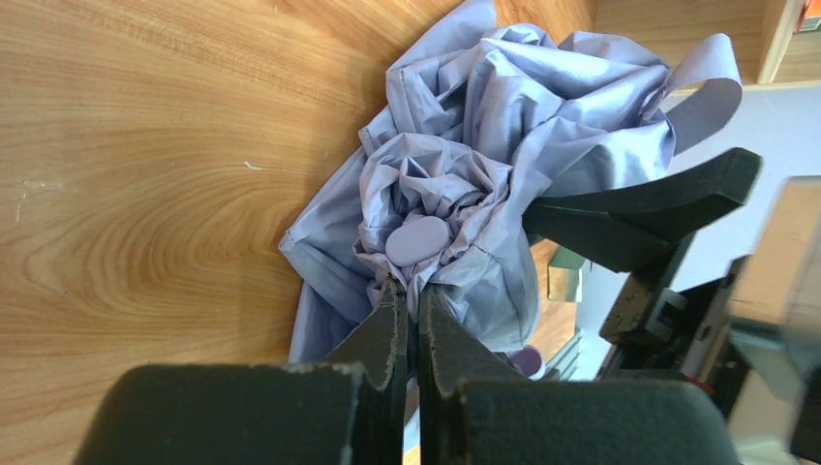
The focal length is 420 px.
Is the umbrella fabric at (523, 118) still farther away than 0.03 meters along the line the tool tip is pointing?
Answer:
Yes
need to line the fingers up with the umbrella fabric, which way, left or right?
Answer:
Right
